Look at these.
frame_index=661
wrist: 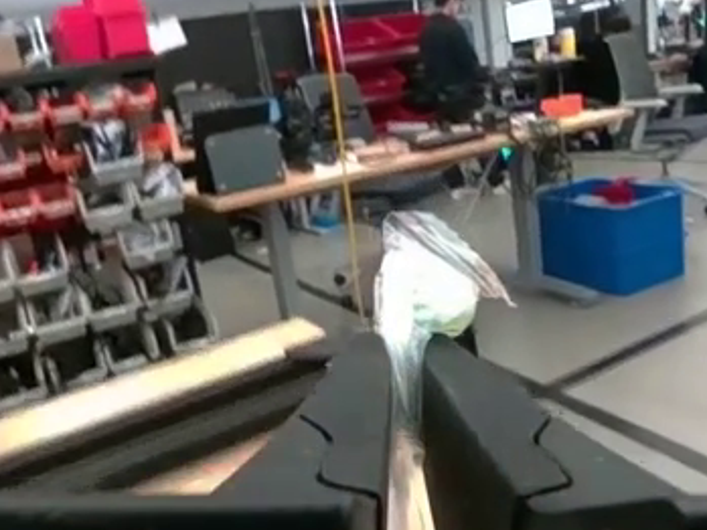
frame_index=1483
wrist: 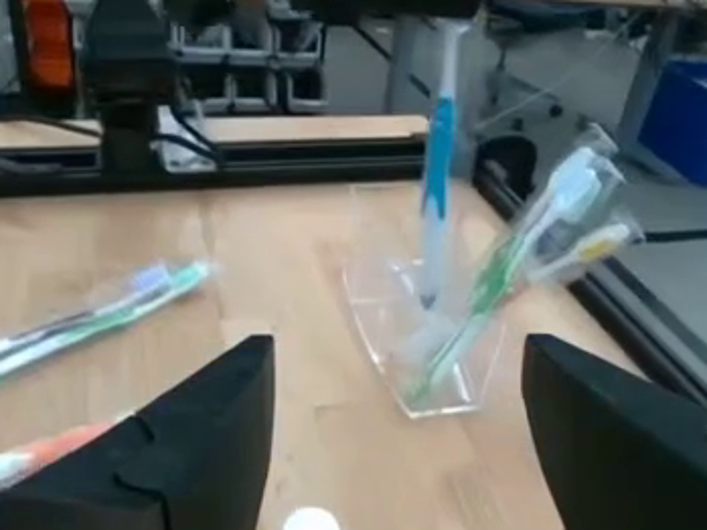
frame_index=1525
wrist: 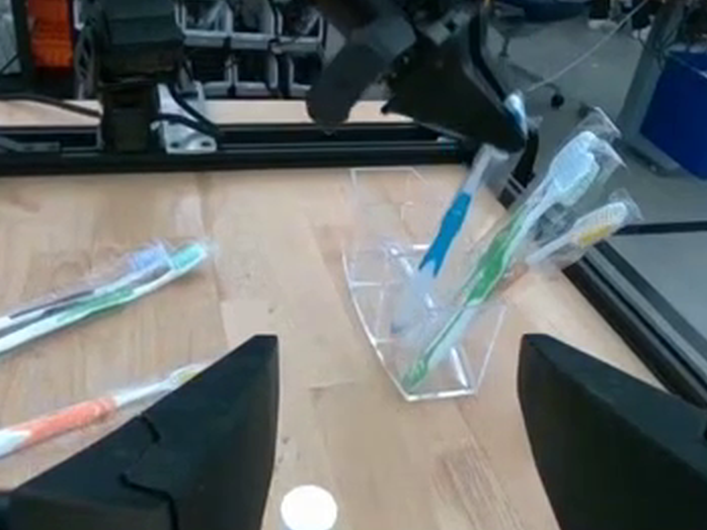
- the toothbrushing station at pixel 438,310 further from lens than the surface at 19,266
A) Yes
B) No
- B
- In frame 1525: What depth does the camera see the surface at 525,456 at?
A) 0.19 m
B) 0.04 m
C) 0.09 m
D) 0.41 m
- D
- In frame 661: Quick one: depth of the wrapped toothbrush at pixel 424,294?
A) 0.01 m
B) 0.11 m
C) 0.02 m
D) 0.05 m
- B
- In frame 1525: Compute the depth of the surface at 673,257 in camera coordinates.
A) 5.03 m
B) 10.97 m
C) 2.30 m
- C
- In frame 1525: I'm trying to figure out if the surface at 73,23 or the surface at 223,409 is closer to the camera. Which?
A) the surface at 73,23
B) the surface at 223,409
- B
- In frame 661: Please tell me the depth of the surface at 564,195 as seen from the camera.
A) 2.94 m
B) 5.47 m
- A
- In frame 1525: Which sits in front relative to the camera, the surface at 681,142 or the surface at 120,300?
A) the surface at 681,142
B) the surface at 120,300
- B
